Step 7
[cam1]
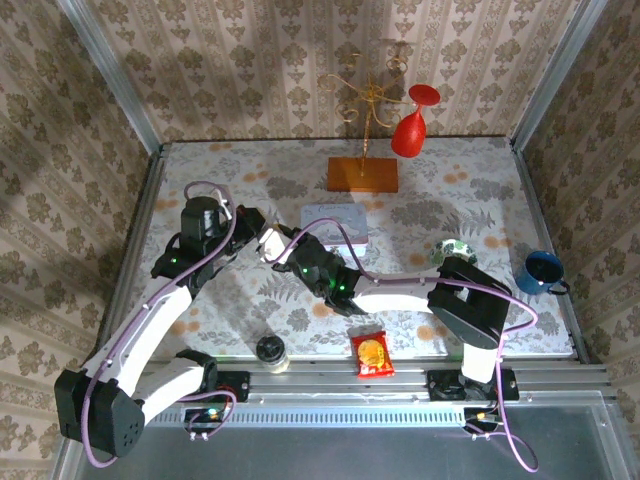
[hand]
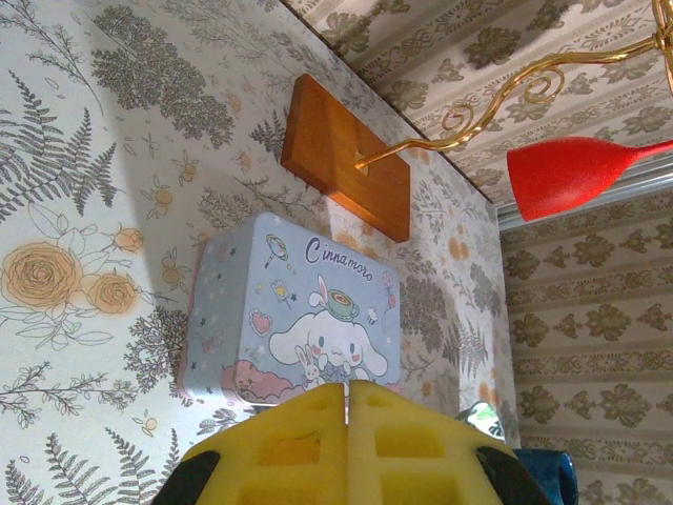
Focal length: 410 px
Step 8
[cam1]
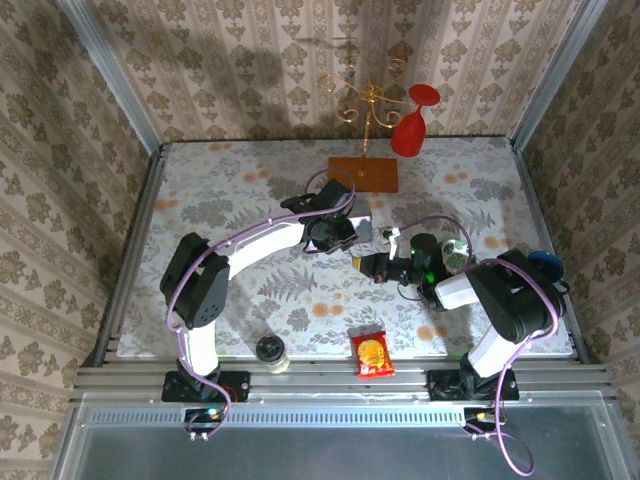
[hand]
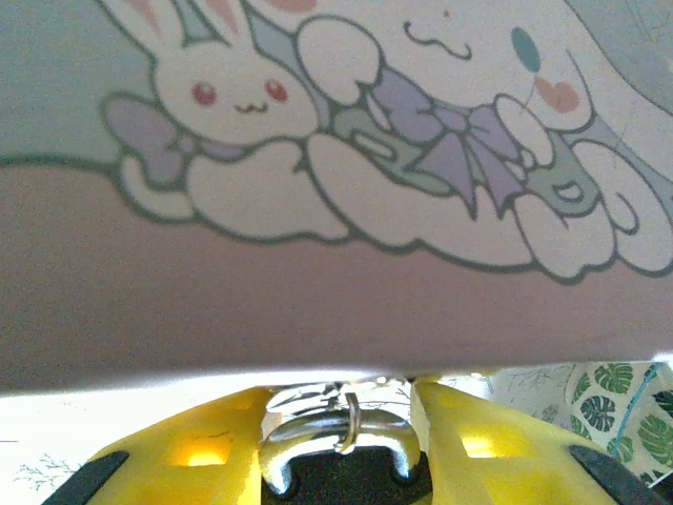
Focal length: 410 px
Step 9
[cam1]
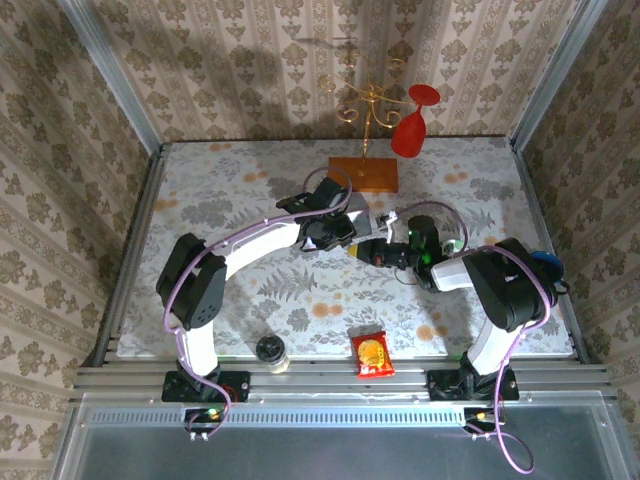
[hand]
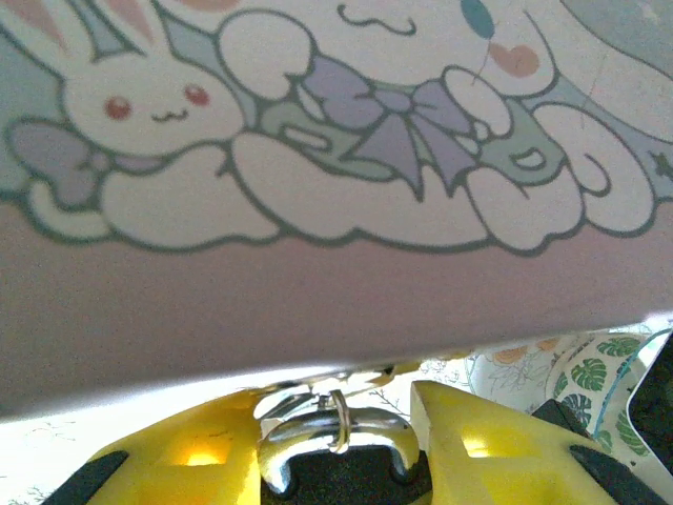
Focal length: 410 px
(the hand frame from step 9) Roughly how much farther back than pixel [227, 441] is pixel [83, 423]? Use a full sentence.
Along the optical axis, pixel [83, 423] is offset behind pixel [227, 441] by 0.084 meters.
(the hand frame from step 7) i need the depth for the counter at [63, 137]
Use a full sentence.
The camera depth at the counter at [63, 137] is 0.270 meters.
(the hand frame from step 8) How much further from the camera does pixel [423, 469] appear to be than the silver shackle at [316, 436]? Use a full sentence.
Along the depth axis, pixel [423, 469] lies beyond the silver shackle at [316, 436] by 0.024 meters.
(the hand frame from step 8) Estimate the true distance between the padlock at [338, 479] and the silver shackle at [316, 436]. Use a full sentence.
Measured point to point, the padlock at [338, 479] and the silver shackle at [316, 436] are 0.008 meters apart.
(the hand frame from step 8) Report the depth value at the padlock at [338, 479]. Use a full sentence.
The padlock at [338, 479] is at a depth of 0.058 meters.
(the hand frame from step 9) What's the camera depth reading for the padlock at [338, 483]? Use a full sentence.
From the lens, the padlock at [338, 483] is about 0.077 meters away.
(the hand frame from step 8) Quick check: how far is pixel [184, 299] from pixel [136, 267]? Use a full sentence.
distance from pixel [184, 299] to pixel [136, 267] is roughly 0.006 meters
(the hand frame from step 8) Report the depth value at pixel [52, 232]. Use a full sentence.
The distance from the camera to pixel [52, 232] is 0.037 meters.
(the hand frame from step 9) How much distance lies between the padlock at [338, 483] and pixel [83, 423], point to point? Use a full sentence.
The distance from the padlock at [338, 483] to pixel [83, 423] is 0.127 meters.
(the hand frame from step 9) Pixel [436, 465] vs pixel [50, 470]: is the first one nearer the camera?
yes
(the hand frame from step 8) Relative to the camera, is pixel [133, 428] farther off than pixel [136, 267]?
yes
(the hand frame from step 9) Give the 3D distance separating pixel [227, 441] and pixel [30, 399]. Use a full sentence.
As the crow flies, pixel [227, 441] to pixel [30, 399] is 0.035 meters.
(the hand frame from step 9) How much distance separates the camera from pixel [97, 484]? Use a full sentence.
The range from the camera to pixel [97, 484] is 0.057 meters.
